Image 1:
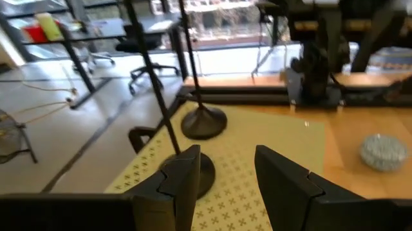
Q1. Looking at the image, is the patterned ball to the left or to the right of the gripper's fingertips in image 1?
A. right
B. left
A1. A

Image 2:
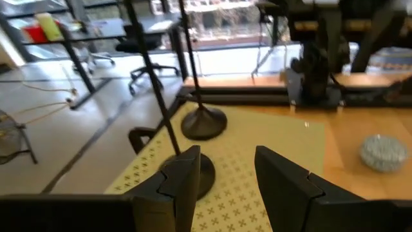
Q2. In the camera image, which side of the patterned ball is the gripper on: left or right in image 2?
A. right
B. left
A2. B

